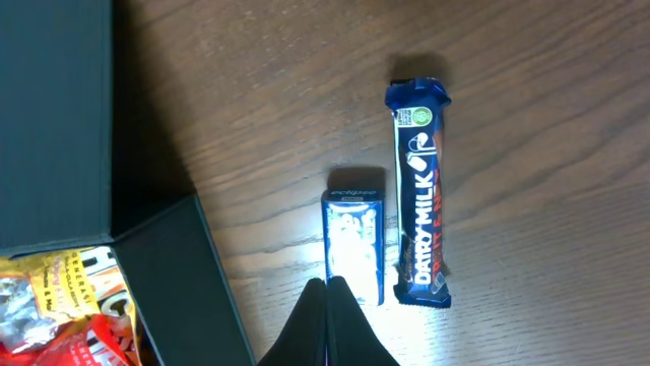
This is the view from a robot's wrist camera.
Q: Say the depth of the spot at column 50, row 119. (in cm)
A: ~20.4 cm
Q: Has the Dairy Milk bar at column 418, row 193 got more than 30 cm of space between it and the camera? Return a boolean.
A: False
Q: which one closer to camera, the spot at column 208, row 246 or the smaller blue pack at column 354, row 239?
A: The smaller blue pack at column 354, row 239
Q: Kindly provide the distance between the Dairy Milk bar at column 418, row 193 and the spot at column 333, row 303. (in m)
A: ~0.123 m
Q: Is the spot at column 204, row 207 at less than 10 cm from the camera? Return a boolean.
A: False
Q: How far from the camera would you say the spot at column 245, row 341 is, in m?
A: ~0.270 m
